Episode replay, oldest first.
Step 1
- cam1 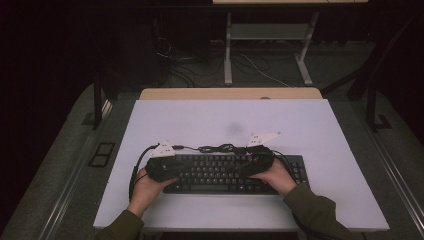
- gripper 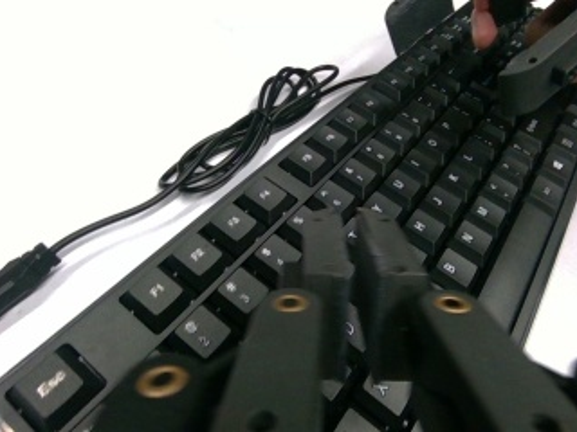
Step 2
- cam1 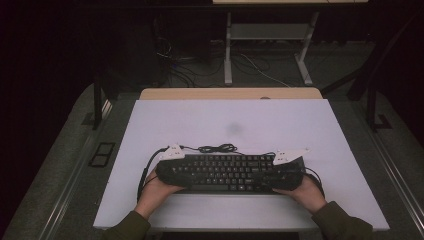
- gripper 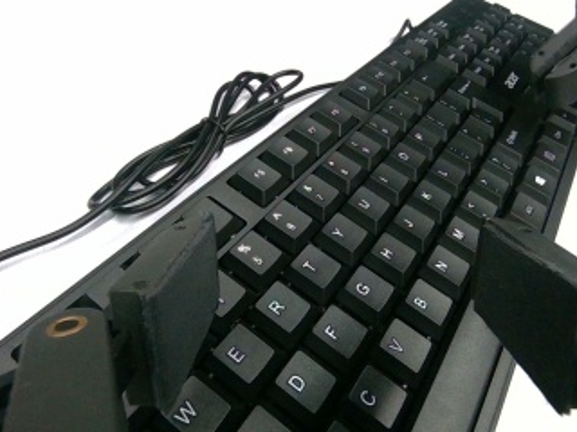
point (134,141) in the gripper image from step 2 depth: 19.2 cm
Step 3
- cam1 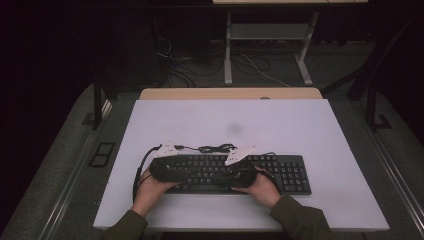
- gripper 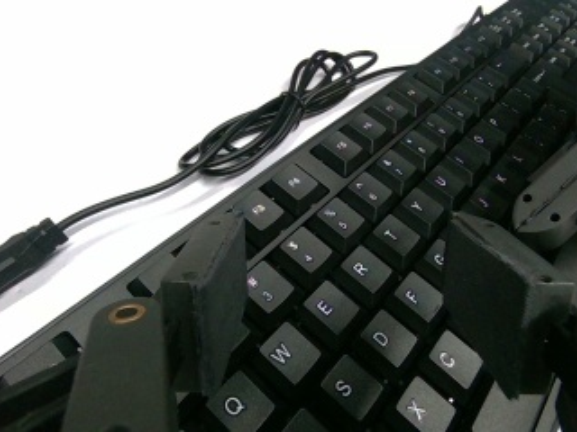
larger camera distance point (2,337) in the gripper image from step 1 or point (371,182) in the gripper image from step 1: Point (371,182) in the gripper image from step 1
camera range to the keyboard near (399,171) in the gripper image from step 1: 18.1 cm
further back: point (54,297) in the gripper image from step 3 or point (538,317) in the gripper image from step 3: Point (54,297) in the gripper image from step 3
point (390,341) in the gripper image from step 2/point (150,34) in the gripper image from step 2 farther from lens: Point (150,34) in the gripper image from step 2
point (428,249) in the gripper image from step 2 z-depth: 15.2 cm
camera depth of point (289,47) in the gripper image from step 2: 26.4 cm
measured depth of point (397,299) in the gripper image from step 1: 7.0 cm
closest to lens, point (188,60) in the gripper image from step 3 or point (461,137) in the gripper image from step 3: Point (461,137) in the gripper image from step 3
